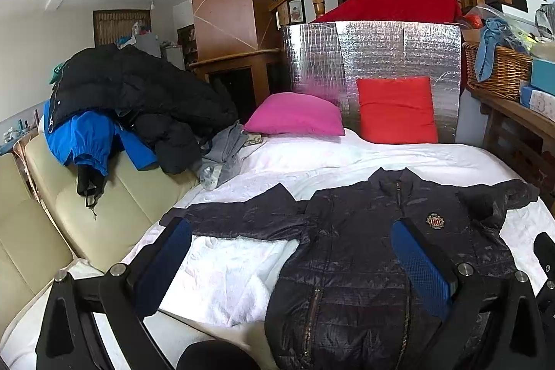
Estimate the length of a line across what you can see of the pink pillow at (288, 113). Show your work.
True size ≈ 36.3 cm
Edges: (253, 112), (341, 116)
Size in the image = √((341 − 253)² + (116 − 112)²) = 88 px
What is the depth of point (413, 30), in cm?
97.9
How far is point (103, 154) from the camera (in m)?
0.490
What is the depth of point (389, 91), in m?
1.094
